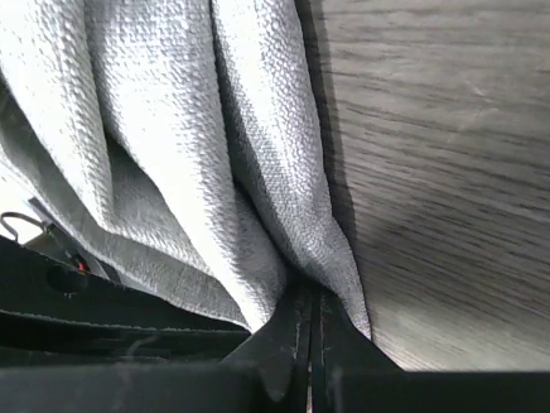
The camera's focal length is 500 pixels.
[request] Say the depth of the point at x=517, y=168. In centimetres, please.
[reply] 7.6 centimetres
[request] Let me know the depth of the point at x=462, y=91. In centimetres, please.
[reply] 7.7 centimetres
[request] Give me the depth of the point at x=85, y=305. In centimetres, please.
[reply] 12.6 centimetres
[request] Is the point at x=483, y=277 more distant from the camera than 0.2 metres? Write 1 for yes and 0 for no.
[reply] 0
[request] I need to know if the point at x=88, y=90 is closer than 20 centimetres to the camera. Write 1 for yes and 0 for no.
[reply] 1
